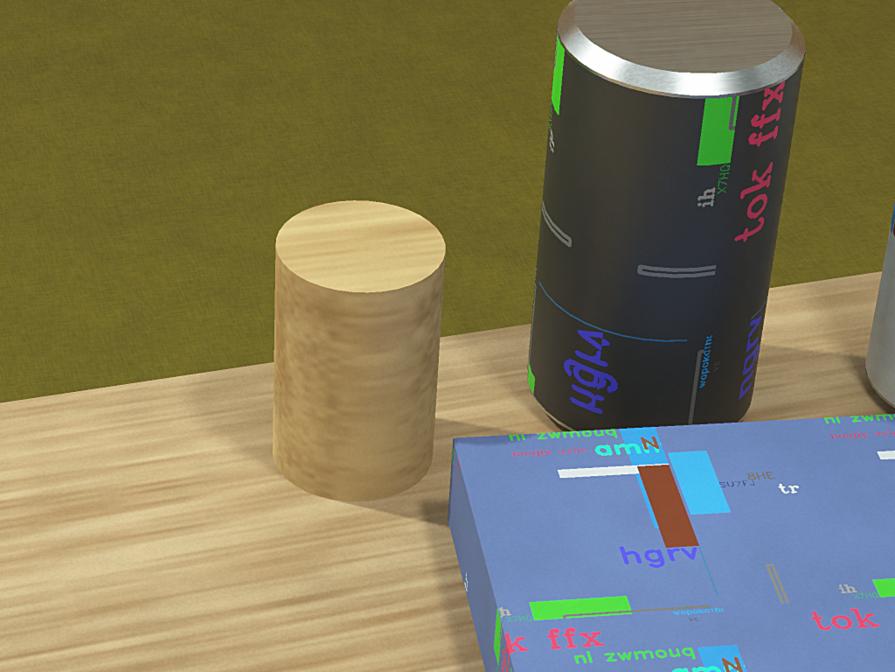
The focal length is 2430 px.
### Point (x=227, y=109) or the cylinder near (x=357, y=349), farther from camera?
A) point (x=227, y=109)
B) the cylinder near (x=357, y=349)
A

### Point (x=175, y=410) or point (x=771, y=664), farther from camera?
A) point (x=175, y=410)
B) point (x=771, y=664)
A

### Point (x=255, y=54) or point (x=632, y=535), farther from camera?
A) point (x=632, y=535)
B) point (x=255, y=54)
B

### Point (x=787, y=318) or the can near (x=661, y=209), farther from camera?
A) the can near (x=661, y=209)
B) point (x=787, y=318)
B

### Is the camera more than 400 millimeters away from point (x=762, y=64)?
A) Yes
B) No
A

